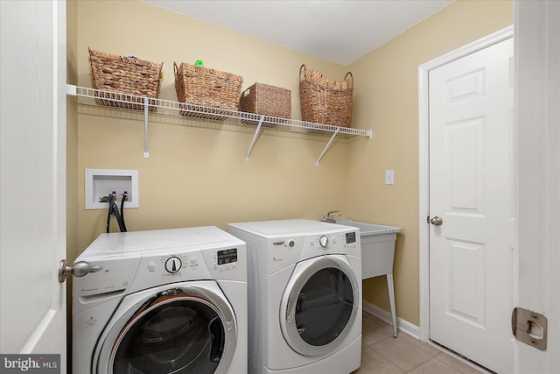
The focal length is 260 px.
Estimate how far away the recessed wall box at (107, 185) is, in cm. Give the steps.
Edges: (84, 189), (138, 189)
True size ≈ 35.7 cm
Size in pixels = 138 - 84 = 54 px
Distance = focal length · true size / size in pixels = 260 · 35.7 / 54 = 171.9 cm
